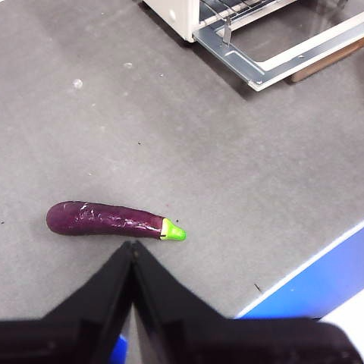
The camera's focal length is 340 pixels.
Along the direction of approach, how far does the purple eggplant at x=111, y=219 lie ahead of the tips in inches? Roughly is fine.

10

left or right to line up w/ the purple eggplant at x=111, y=219?

left

